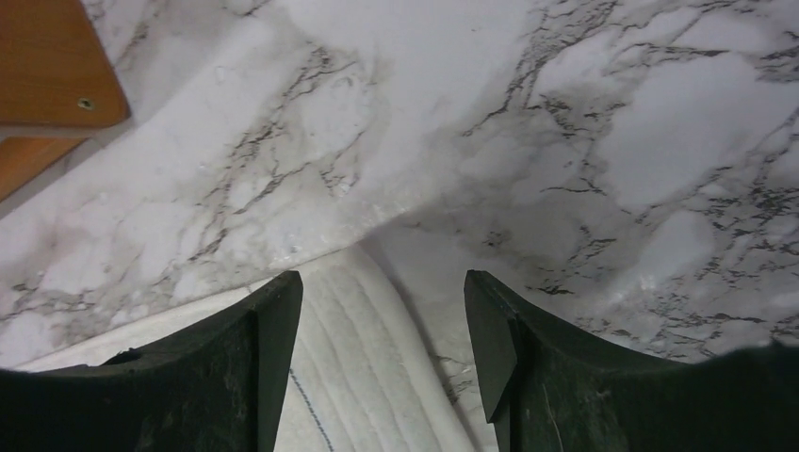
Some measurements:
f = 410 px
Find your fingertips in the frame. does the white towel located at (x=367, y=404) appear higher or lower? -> lower
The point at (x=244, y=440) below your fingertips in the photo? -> yes
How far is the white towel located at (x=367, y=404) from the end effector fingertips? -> approx. 78 millimetres
